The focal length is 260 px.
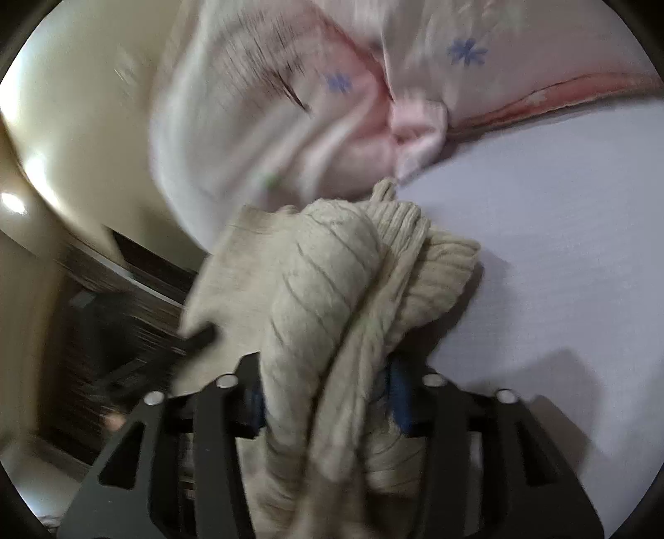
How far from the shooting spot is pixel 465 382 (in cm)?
10.5

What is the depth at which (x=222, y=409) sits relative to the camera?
6.5cm

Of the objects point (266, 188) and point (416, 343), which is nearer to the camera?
point (416, 343)

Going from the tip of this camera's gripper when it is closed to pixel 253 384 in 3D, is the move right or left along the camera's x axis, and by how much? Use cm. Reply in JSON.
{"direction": "left", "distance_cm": 2.8}

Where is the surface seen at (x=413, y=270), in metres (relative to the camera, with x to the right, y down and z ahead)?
(0.036, -0.001, 0.104)

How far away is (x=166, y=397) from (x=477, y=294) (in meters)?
0.150

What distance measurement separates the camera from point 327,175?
24.8 cm

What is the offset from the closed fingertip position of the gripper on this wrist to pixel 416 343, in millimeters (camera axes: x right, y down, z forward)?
(48, 3, 8)

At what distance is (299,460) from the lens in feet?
0.244

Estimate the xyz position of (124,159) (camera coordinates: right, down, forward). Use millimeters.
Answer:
(-632, -356, 538)

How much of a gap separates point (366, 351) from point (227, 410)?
5.1 centimetres

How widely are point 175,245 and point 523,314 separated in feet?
3.946

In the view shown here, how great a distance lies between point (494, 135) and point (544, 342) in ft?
0.542

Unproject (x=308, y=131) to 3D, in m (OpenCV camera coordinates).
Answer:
(-0.022, -0.144, 0.229)

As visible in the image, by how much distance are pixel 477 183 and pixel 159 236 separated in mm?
1179

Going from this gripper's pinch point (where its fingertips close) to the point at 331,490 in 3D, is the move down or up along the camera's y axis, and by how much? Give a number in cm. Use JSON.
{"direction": "down", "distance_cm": 4.1}

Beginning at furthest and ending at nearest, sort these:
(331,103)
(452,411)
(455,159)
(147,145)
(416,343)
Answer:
(147,145), (331,103), (455,159), (416,343), (452,411)

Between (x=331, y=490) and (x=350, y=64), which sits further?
(x=350, y=64)

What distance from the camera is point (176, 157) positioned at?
0.301m

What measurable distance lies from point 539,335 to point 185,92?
1.282ft

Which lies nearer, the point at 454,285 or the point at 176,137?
the point at 454,285

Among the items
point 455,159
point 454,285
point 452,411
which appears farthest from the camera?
point 455,159

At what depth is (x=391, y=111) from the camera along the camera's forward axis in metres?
0.194

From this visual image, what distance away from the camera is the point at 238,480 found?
0.145 feet

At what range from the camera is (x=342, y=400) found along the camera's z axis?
0.081 meters

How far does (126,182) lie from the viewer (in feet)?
2.118

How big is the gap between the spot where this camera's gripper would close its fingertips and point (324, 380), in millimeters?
44
